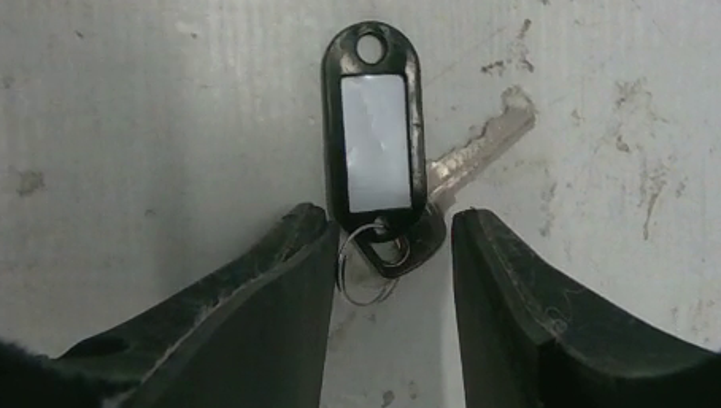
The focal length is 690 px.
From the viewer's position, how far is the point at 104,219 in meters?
0.142

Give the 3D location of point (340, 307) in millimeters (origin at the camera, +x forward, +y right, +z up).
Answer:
(159, -4, -23)

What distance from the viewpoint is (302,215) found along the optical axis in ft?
0.451

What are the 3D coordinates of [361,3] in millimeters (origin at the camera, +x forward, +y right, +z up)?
(148, 0, 44)

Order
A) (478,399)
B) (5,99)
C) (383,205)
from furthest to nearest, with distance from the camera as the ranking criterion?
1. (383,205)
2. (5,99)
3. (478,399)

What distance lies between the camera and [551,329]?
8.2cm

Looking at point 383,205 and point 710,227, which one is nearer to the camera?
point 383,205

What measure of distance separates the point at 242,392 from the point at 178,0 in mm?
94

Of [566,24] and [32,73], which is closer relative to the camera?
[32,73]

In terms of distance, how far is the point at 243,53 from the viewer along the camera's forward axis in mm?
143

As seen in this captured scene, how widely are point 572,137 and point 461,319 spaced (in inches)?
2.40

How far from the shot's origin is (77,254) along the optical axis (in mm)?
142

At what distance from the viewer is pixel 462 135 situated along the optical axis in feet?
0.526

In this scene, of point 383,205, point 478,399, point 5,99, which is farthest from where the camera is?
point 383,205

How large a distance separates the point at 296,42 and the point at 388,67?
21 millimetres

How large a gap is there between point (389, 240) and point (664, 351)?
3.28 inches

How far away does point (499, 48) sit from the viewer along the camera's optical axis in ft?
0.521

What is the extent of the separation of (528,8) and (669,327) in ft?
0.316

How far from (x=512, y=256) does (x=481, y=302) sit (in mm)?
12

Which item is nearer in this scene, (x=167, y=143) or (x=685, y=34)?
(x=167, y=143)

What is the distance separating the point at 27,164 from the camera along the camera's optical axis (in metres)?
0.136

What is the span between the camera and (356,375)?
16.3 centimetres

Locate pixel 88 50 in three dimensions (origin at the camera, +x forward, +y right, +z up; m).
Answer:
(0.135, -0.053, 0.030)
